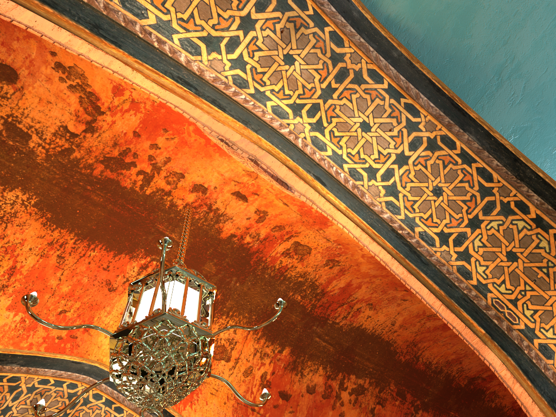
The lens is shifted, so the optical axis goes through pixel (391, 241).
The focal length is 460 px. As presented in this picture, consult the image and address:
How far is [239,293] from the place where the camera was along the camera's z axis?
447 centimetres

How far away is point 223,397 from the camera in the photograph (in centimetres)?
411

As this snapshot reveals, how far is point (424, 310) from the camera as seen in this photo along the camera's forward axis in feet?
16.9

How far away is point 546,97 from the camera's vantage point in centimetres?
376

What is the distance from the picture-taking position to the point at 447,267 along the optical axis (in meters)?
3.32

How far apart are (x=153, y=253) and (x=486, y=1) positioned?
3.34 m

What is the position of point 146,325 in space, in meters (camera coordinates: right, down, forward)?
(-1.12, 0.39, 2.14)

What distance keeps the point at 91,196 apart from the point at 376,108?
244 centimetres

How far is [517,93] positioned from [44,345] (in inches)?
155

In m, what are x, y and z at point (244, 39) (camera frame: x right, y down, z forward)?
(-0.87, -1.18, 2.70)

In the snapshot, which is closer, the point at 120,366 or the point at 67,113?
the point at 120,366

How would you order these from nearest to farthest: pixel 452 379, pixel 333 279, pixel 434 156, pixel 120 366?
pixel 120 366 → pixel 434 156 → pixel 333 279 → pixel 452 379

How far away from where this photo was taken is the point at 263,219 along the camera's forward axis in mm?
4220

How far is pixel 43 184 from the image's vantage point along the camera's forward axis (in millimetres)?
3573

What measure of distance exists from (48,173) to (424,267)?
300 centimetres

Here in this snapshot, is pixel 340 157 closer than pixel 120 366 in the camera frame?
No

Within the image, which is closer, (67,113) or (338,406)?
(67,113)

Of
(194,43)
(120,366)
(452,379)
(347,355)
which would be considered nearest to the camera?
(120,366)

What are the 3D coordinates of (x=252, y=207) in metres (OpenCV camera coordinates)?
(-1.23, -0.31, 4.11)

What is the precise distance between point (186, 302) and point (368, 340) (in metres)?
3.15

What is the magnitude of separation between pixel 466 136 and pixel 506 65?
0.77m

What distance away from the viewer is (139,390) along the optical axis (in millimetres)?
1997

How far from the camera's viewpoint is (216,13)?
2.53 meters
